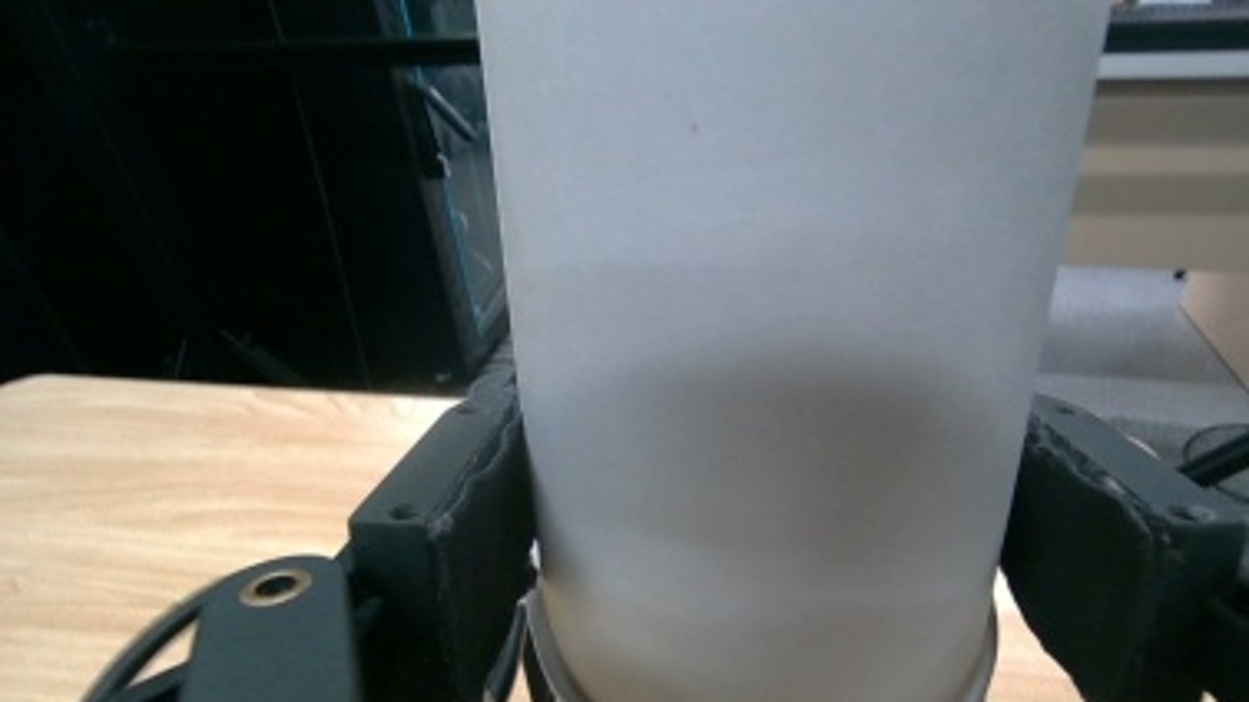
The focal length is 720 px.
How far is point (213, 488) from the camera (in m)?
0.426
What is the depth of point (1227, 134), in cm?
124.4
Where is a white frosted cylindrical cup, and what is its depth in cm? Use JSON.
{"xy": [786, 167], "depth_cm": 5.2}
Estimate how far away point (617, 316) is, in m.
0.060
